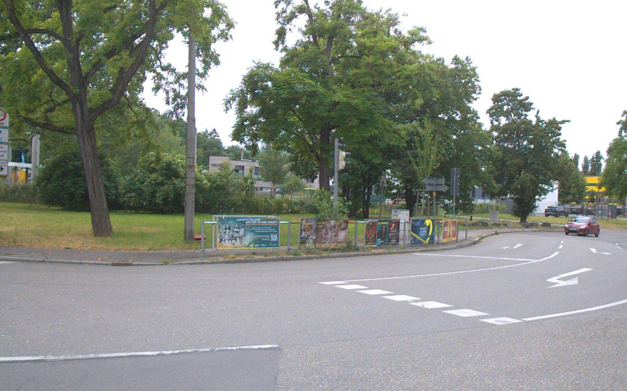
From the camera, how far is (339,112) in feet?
76.9

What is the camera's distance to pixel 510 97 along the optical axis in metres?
55.9

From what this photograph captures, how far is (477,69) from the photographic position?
43712 millimetres

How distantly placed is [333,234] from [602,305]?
10187 millimetres

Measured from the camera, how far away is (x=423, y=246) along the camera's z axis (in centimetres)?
2164

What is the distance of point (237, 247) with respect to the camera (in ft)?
56.1

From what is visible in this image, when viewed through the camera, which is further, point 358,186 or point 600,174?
point 600,174

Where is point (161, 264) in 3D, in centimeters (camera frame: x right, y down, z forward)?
(-402, 174, 1599)

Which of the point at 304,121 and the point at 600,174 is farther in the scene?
the point at 600,174

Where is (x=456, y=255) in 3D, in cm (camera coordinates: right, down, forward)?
(463, 186, 1919)

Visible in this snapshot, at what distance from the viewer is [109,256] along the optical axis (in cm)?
1651

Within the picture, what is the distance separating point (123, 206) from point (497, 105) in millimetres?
34855

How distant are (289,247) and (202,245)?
292cm

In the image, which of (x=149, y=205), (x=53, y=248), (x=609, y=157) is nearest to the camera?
(x=53, y=248)

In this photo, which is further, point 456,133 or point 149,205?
point 456,133

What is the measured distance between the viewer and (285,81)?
22.8 m

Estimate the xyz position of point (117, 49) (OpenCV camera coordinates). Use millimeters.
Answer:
(-6510, -4646, 20112)

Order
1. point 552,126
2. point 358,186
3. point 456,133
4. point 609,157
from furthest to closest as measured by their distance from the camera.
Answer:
1. point 609,157
2. point 552,126
3. point 456,133
4. point 358,186

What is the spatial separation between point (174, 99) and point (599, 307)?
1798 cm

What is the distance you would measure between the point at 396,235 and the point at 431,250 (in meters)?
1.69

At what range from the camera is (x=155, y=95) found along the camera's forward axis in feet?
85.5

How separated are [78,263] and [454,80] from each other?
34480mm

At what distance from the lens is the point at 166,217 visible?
31.9 metres
